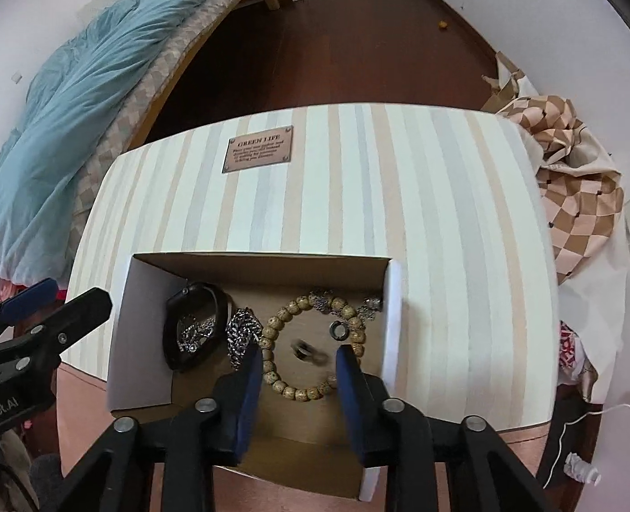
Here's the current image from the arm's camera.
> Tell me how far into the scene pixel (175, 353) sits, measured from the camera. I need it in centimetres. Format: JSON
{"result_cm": 20.2}
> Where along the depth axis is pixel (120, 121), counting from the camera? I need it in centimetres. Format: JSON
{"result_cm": 42.3}
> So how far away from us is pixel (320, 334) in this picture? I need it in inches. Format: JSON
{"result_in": 7.6}
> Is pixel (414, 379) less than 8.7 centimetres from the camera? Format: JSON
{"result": false}
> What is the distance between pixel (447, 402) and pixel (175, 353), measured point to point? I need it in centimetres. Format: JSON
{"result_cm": 21.6}
